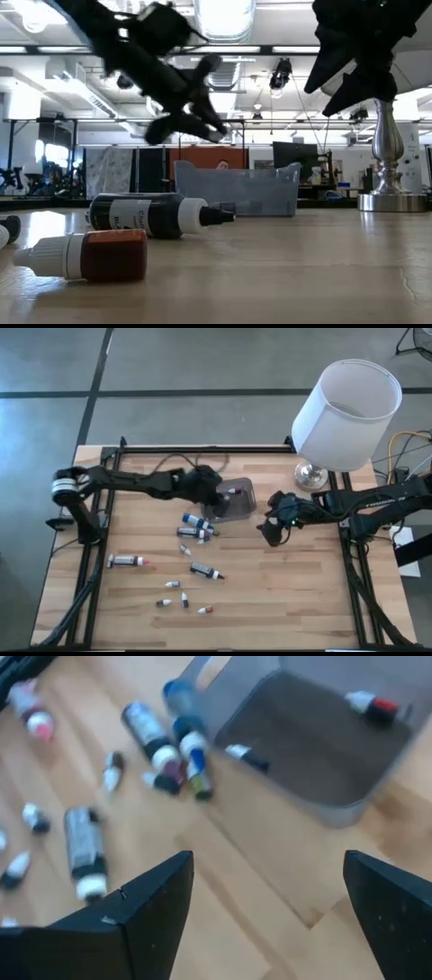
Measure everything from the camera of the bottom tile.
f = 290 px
Verify: TCP axis passes within 0.04 metres of the tub at (339, 746).

No.

Ignoring left-right and up-down, how far ahead of the fingers along the gripper's pointing direction is the tub at (339, 746)?

0.192 metres.

